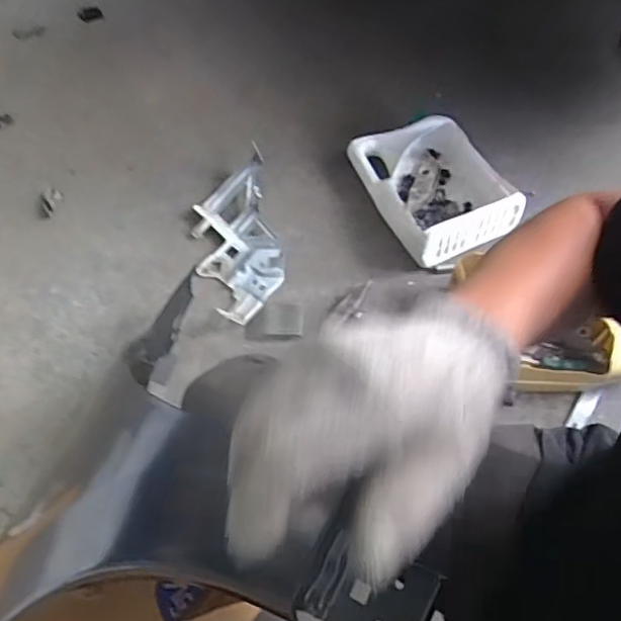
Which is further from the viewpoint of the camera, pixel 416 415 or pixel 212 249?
pixel 212 249

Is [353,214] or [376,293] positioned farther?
[353,214]

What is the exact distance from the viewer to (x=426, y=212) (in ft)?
3.47

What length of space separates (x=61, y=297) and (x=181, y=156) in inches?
15.49

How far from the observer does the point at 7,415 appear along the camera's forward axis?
88.3 cm

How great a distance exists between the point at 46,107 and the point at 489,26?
3.236 ft

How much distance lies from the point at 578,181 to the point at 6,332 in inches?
44.24

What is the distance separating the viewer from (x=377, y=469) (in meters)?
0.22

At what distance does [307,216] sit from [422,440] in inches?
34.72

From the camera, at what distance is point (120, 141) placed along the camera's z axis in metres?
1.18

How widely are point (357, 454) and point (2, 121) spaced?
51.18 inches

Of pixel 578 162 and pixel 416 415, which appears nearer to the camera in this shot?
pixel 416 415

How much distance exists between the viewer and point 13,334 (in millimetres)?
958

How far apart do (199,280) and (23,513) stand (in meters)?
0.45

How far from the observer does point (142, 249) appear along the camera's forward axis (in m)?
1.07

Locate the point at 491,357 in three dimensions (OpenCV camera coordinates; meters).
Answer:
(0.084, 0.022, 0.266)

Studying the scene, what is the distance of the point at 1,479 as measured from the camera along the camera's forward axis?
0.83 m

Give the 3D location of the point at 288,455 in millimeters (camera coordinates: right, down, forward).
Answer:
(-8, 56, 221)

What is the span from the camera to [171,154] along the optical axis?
3.886 ft

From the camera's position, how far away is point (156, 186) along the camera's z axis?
1159 mm

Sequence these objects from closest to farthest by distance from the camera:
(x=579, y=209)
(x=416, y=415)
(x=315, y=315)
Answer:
(x=416, y=415)
(x=579, y=209)
(x=315, y=315)

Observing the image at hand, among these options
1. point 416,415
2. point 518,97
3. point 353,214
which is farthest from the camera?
point 518,97

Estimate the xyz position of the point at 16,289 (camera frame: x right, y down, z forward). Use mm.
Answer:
(-524, -37, 1014)
